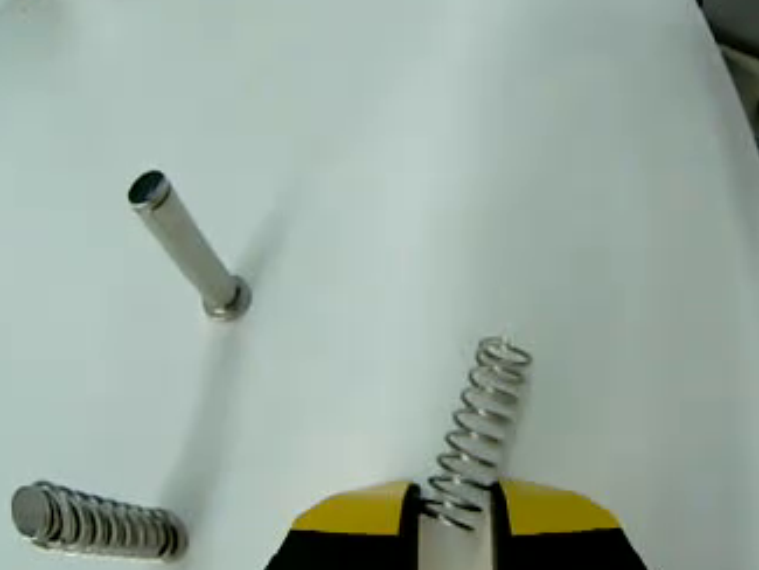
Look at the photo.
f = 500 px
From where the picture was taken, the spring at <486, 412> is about one hundred thirty-four millimetres away.
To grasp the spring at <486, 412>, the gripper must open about sixteen millimetres.
